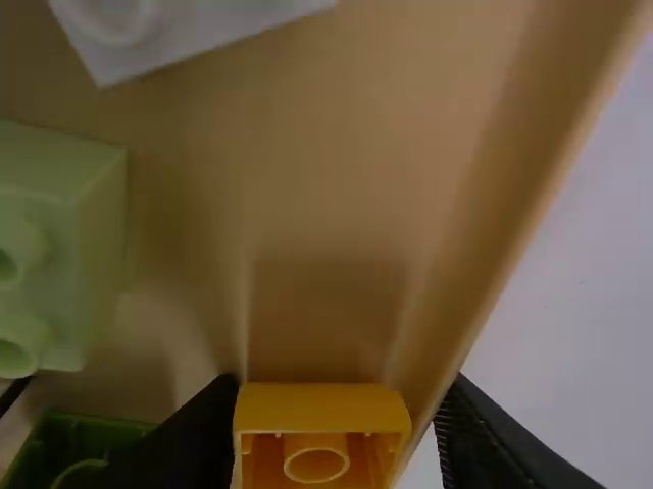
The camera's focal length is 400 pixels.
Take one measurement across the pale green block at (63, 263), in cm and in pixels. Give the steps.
Real size ≈ 3.4 cm
Endpoints: (63, 134), (63, 371)
Size in the image = 371 - 134 = 237 px
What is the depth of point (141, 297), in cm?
7.7
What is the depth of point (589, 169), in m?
0.074
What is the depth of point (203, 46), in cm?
5.2
